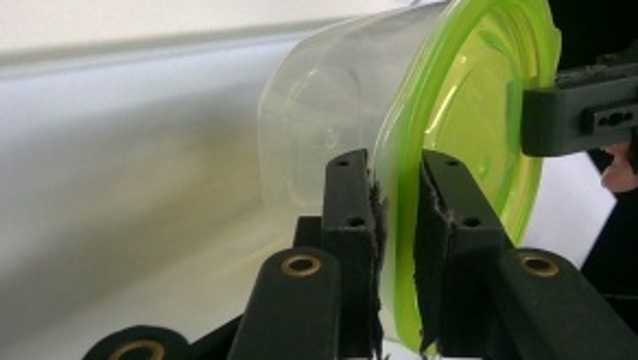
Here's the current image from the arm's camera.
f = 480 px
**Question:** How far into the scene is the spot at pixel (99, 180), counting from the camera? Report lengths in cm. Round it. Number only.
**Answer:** 18

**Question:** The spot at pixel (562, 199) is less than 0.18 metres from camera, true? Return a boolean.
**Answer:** false

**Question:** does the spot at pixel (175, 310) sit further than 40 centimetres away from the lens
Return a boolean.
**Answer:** false

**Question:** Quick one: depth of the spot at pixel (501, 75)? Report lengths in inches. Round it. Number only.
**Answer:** 6

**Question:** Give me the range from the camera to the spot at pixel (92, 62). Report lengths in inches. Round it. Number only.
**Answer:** 8

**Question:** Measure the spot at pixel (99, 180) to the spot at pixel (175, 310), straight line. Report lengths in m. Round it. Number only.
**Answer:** 0.06

